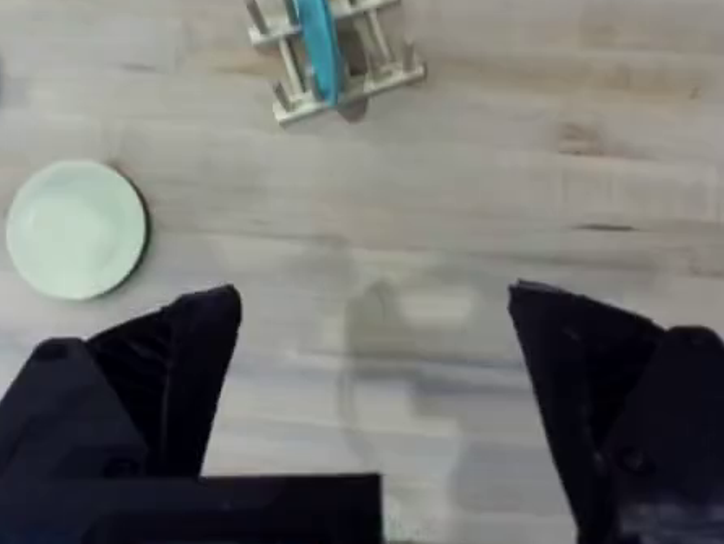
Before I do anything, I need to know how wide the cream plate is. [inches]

4.6 inches

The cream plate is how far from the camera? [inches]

19.3 inches

